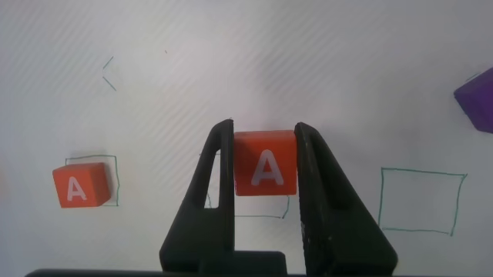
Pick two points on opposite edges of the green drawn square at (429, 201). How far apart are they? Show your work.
Real size ~ 5.0 cm
Opposite edges: (381, 198), (458, 204)
Apparent size = sqrt((458 - 381)**2 + (204 - 198)**2) = 77 px
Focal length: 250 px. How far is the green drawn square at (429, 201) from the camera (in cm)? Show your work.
Depth = focal length * real size / apparent size = 250 * 5.0 / 77 = 16.2 cm
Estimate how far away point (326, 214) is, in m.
0.077
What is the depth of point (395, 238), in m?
0.174
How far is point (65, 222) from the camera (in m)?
0.201
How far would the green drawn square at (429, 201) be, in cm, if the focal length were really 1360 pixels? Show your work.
Depth = focal length * real size / apparent size = 1360 * 5.0 / 77 = 88.3 cm
